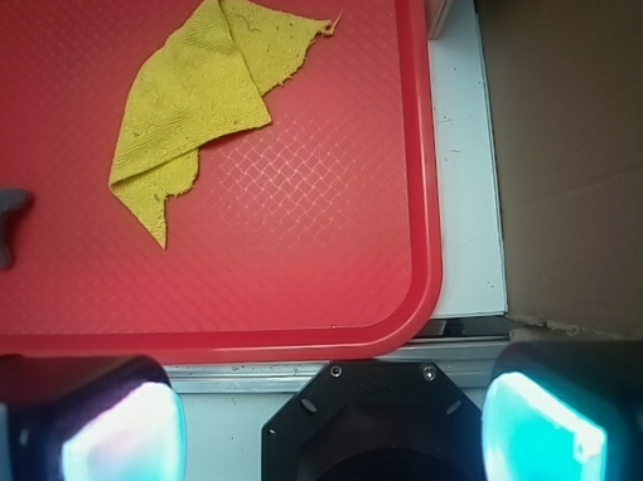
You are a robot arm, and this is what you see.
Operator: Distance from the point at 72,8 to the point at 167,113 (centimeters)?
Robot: approx. 13.1 cm
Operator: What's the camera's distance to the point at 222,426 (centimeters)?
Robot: approx. 30.6 cm
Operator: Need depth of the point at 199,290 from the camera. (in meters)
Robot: approx. 0.302 m
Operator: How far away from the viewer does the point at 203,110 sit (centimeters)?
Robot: approx. 30.4 cm
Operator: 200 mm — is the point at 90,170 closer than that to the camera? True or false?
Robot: false
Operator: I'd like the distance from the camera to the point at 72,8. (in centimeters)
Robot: approx. 31.7 cm
